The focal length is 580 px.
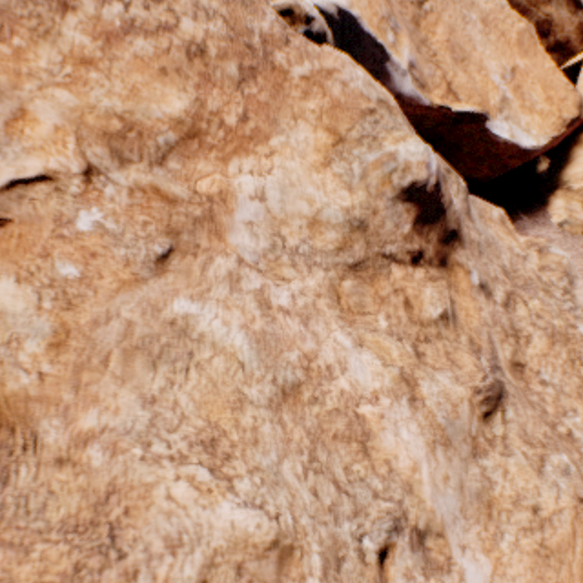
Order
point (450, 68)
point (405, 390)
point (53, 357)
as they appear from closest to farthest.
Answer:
point (53, 357) → point (405, 390) → point (450, 68)

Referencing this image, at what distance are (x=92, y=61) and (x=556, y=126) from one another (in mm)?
31346

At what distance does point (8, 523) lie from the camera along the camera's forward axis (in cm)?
1192

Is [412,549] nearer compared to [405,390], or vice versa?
[412,549]

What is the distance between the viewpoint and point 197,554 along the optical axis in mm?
12046

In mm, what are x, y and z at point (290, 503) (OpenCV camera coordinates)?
(-33, 5408, 14313)

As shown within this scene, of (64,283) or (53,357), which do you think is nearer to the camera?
(53,357)

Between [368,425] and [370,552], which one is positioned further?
[368,425]

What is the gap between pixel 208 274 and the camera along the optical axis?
59.8 ft

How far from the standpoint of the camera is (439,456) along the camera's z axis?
61.6ft

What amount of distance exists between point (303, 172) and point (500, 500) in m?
13.6

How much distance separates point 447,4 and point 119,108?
2762 cm

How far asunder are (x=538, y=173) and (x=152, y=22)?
42731 millimetres

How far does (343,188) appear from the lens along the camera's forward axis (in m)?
22.4

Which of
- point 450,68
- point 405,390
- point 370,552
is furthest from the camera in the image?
point 450,68

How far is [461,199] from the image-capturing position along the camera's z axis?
2762 cm

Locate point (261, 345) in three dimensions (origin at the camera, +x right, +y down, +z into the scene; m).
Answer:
(-0.93, 1.70, 17.63)

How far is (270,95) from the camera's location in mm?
22422

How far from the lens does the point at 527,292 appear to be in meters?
29.4

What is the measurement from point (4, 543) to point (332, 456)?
29.1 ft

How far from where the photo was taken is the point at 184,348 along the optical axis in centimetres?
1630

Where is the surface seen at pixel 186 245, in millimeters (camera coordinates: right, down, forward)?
(-3285, -1372, 18356)

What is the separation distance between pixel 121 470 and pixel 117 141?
1020 centimetres
